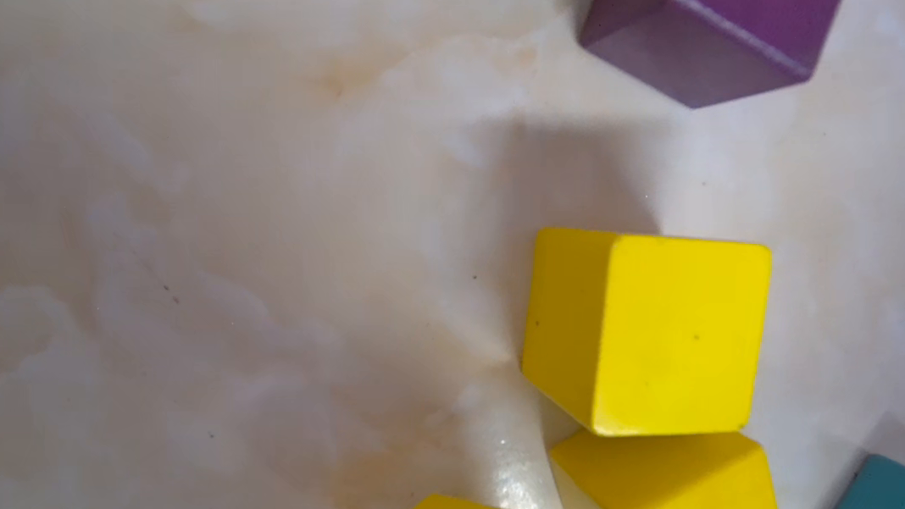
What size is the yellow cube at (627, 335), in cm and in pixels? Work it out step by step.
Physical span ≈ 4.0 cm
Opposite edges: (526, 327), (759, 346)
Span in pixels = √((759 - 526)² + (346 - 327)²) = 234 px
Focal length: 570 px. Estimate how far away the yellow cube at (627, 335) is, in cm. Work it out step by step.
Distance = focal length × physical span / span in pixels = 570 × 4.0 / 234 = 9.7 cm
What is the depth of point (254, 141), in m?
0.099
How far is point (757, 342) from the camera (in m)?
0.095
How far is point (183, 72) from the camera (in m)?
0.094
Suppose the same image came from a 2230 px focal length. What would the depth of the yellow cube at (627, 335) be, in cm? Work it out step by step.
Distance = focal length × physical span / span in pixels = 2230 × 4.0 / 234 = 38.1 cm
